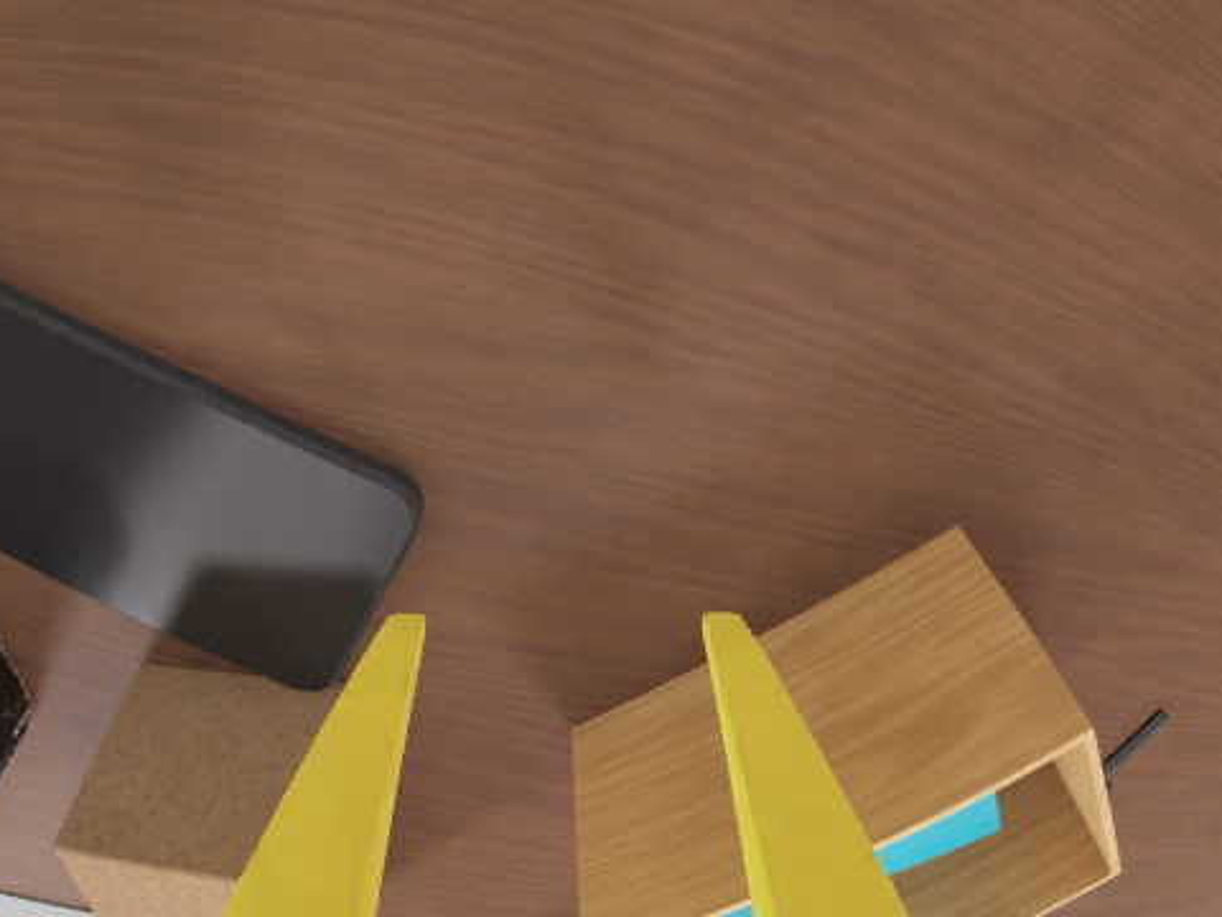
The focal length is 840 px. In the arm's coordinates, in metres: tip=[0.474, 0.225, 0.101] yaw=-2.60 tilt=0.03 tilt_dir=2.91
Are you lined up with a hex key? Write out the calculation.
Hex key: at (1131, 745)
Going straight down, the gripper lands at: (559, 507)
Gap right in the image ≈ 0.213 m
Gap up in the image ≈ -0.109 m
Image right, in the arm's axes = (cos(yaw), sin(yaw)) = (cos(-2.60), sin(-2.60)) = (-0.857, -0.516)
Image up, in the arm's axes = (-sin(yaw), cos(yaw)) = (0.516, -0.857)
Move = gap right × image right + gap up × image up = 0.213 × (-0.857, -0.516) + (-0.109) × (0.516, -0.857) = (-0.239, -0.016) m
New position = tip + move = (0.474, 0.225) + (-0.239, -0.016) = (0.235, 0.209) m
Length of the move = √((-0.239)² + (-0.016)²) = 0.240 m
Lined up (within 0.02 m)? 0.240 ≥ 0.02, so no
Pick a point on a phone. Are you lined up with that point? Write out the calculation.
Phone: at (123, 469)
Going straight down, the gripper lands at: (559, 507)
Gap right in the image ≈ -0.102 m
Gap up in the image ≈ 0.016 m
Image right, in the arm's axes = (cos(yaw), sin(yaw)) = (cos(-2.60), sin(-2.60)) = (-0.857, -0.516)
Image up, in the arm's axes = (-sin(yaw), cos(yaw)) = (0.516, -0.857)
Move = gap right × image right + gap up × image up = -0.102 × (-0.857, -0.516) + 0.016 × (0.516, -0.857) = (0.096, 0.039) m
New position = tip + move = (0.474, 0.225) + (0.096, 0.039) = (0.570, 0.264) m
Length of the move = √(0.096² + 0.039²) = 0.104 m
Lined up (within 0.02 m)? 0.104 ≥ 0.02, so no
